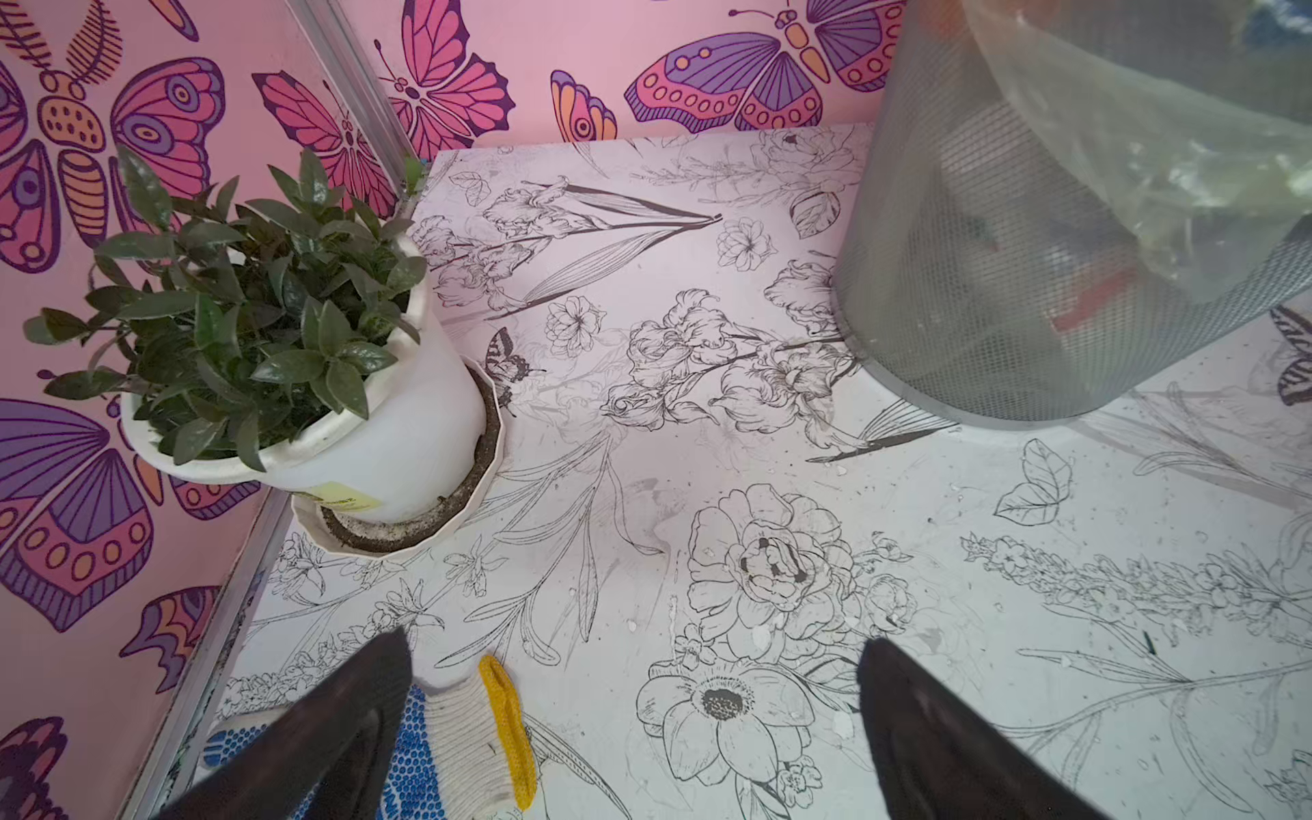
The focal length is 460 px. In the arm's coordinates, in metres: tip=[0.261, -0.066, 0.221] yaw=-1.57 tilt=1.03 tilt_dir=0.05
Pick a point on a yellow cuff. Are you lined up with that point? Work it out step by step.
Yellow cuff: at (508, 733)
Spot straight below the gripper: (666, 693)
Gap right in the picture ≈ -0.092 m
Gap up in the picture ≈ -0.019 m
Picture right, in the arm's axes = (cos(yaw), sin(yaw)) = (cos(-1.57), sin(-1.57)) = (0.001, -1.000)
Picture up, in the arm's axes = (-sin(yaw), cos(yaw)) = (1.000, 0.001)
Move = gap right × picture right + gap up × picture up = -0.092 × (0.001, -1.000) + (-0.019) × (1.000, 0.001) = (-0.019, 0.092) m
New position = tip + move = (0.261, -0.066) + (-0.019, 0.092) = (0.242, 0.026) m
Distance to move = √((-0.019)² + 0.092²) = 0.094 m
Lined up (within 0.02 m)? 0.094 ≥ 0.02, so no
